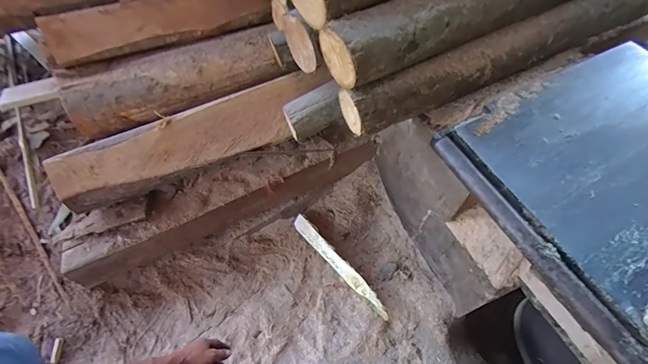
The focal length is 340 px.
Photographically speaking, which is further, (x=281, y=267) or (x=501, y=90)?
(x=281, y=267)

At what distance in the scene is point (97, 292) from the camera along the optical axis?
130.6cm

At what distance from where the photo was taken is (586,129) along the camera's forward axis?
2.753 ft

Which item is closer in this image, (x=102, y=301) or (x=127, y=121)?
(x=127, y=121)

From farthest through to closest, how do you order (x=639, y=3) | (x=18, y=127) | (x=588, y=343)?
(x=18, y=127) > (x=639, y=3) > (x=588, y=343)

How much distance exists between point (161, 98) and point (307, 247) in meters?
0.822

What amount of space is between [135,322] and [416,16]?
1450 millimetres

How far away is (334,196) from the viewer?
4.977ft

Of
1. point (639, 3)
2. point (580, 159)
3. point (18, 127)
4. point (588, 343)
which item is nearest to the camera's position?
point (580, 159)

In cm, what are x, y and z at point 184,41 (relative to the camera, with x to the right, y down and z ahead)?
(-46.4, -46.8, 112.4)

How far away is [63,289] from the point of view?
4.208 feet

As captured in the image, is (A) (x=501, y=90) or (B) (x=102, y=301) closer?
(A) (x=501, y=90)

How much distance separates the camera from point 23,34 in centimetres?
129.6

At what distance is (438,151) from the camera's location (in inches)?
33.77

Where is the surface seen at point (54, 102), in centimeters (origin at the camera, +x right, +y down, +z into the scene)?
(-99.8, -29.4, 123.4)

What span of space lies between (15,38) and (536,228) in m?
1.896

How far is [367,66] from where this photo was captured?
80.4 cm

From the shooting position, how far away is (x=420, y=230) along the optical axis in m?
1.334

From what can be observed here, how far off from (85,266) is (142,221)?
23.4 cm

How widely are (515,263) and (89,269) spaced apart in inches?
54.61

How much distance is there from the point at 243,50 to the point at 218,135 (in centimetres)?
30.9

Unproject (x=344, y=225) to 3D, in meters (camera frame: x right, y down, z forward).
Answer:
(0.089, 0.192, 1.501)

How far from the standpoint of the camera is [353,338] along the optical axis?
131.2 cm
